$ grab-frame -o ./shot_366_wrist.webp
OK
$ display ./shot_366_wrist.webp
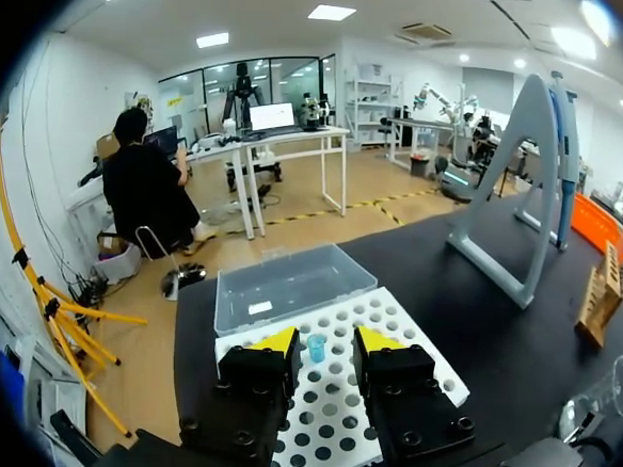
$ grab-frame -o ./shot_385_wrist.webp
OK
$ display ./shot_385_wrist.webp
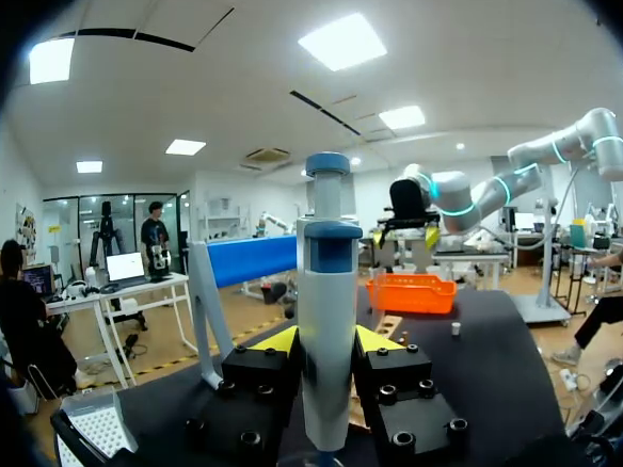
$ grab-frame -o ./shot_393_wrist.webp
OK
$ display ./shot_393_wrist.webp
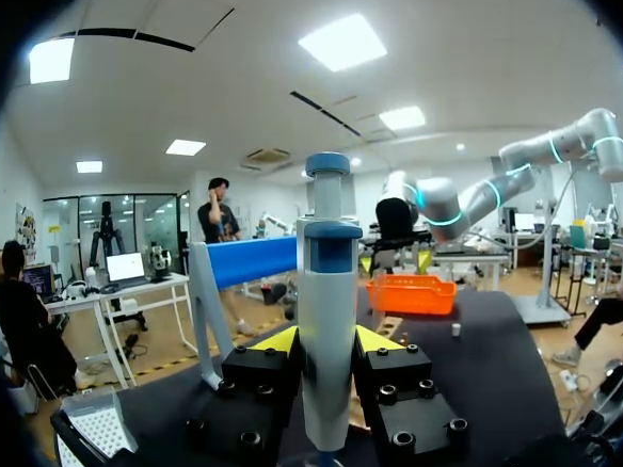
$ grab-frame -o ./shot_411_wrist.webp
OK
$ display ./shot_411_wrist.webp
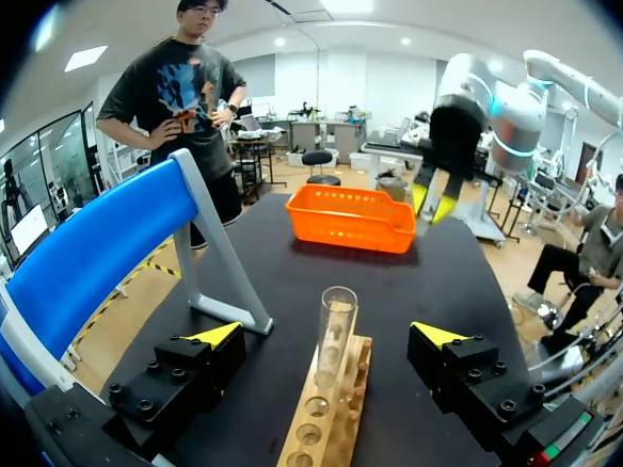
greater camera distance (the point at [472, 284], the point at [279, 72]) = the point at [279, 72]
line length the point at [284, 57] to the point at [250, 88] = 1.19 meters
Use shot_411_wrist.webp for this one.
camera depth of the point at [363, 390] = 0.23 meters
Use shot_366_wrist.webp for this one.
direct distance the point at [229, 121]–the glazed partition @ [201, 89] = 4.16 meters
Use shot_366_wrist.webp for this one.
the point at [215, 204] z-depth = 2.46 meters
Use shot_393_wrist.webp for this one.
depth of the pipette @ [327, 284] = 0.09 meters
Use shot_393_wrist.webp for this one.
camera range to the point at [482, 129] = 2.71 meters
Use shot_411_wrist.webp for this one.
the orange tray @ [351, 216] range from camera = 0.45 meters
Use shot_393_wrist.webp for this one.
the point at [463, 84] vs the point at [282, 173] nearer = the point at [463, 84]
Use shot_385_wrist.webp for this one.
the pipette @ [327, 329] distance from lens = 0.08 meters
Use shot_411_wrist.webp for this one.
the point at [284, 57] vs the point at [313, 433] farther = the point at [284, 57]
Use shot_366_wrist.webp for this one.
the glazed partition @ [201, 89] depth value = 4.06 meters
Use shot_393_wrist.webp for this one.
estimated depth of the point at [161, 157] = 3.36 meters
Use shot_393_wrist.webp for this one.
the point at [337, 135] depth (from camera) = 3.63 meters
